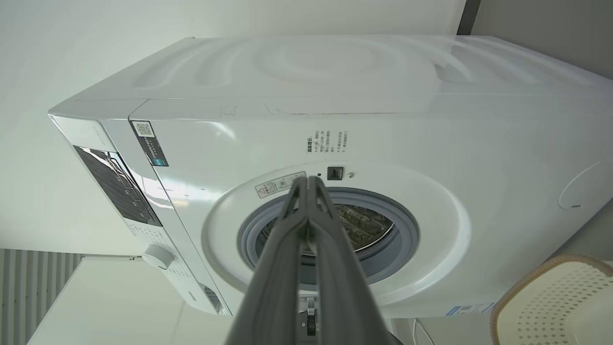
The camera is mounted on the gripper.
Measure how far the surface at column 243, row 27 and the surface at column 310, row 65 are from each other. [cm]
45.8 centimeters
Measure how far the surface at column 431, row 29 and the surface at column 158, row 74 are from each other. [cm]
79.1 centimeters
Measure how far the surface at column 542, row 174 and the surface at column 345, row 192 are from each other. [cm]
27.4 centimeters
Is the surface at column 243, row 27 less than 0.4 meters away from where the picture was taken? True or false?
false
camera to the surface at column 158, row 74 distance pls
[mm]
371 millimeters
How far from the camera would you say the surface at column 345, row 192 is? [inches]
14.1 inches
